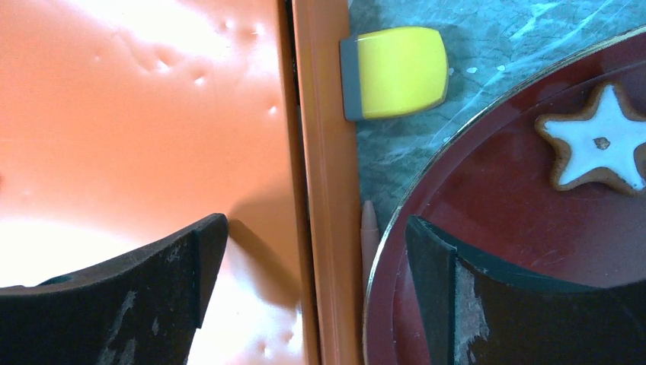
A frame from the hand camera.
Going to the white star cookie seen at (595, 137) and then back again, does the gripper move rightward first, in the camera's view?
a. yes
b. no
a
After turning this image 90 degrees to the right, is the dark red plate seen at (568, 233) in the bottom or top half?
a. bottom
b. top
a
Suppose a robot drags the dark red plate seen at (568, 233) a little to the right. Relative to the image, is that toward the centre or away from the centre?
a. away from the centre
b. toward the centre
a
